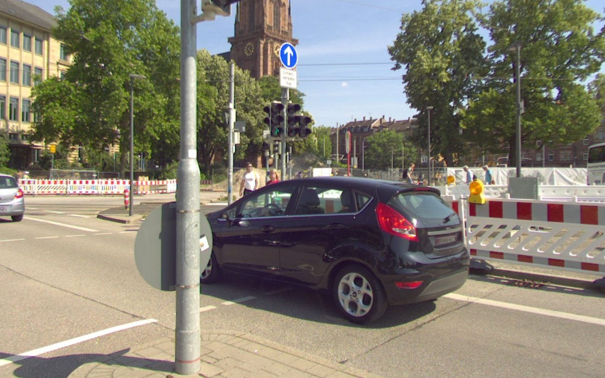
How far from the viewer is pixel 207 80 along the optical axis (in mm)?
57463

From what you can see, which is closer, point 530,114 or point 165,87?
point 530,114

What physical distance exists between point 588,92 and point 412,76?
61.3 ft

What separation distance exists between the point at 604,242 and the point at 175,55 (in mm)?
11357

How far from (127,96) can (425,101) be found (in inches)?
1158

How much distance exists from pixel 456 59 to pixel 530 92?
751cm

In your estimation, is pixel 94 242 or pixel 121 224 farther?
pixel 121 224

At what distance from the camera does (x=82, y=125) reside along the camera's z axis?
42.7 m

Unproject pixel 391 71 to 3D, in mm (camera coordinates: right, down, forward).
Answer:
(9723, -12537, 51479)

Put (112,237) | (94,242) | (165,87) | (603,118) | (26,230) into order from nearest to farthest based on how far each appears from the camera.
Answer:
(94,242) < (112,237) < (26,230) < (603,118) < (165,87)

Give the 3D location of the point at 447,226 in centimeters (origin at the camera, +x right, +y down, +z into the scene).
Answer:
(127, 32, 426)

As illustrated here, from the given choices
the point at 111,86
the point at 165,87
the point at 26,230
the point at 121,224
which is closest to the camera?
the point at 26,230

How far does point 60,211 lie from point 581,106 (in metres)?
42.1

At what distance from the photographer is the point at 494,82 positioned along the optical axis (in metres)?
48.0

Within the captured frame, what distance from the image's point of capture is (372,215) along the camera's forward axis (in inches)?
221

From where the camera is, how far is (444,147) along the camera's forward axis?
47.2 metres

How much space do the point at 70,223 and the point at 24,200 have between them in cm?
165

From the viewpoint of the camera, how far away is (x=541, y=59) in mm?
43556

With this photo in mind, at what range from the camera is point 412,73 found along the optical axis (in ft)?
150

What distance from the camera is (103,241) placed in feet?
33.5

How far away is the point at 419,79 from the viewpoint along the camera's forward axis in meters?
48.0

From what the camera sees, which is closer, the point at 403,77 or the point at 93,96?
the point at 93,96

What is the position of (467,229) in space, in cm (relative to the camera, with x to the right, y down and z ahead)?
(145, 34, 428)
